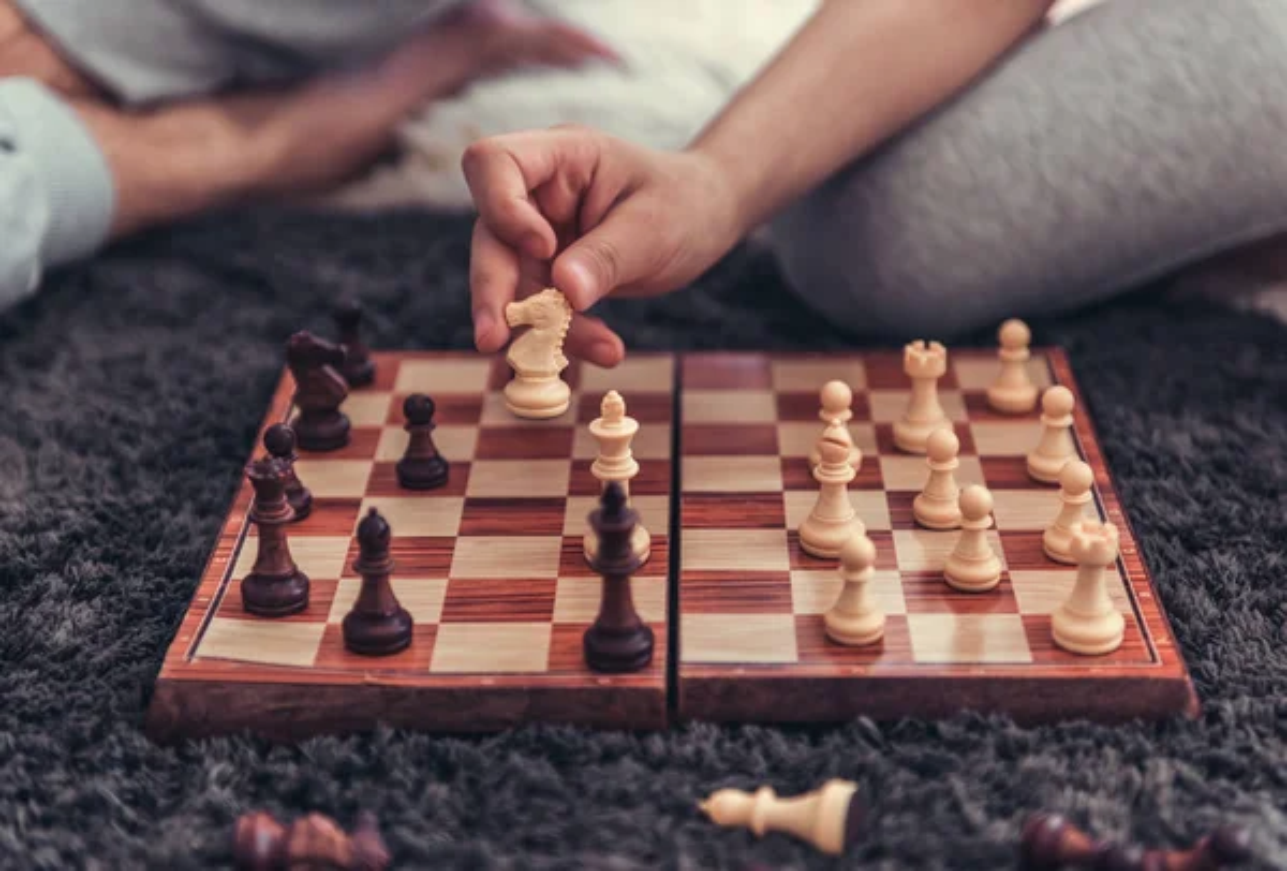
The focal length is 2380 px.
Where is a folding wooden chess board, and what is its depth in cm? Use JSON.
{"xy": [689, 582], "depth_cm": 81.8}
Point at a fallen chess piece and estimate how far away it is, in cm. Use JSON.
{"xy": [796, 814], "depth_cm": 70.9}
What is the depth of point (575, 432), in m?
0.938
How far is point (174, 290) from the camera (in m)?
1.119
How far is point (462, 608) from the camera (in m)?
0.804
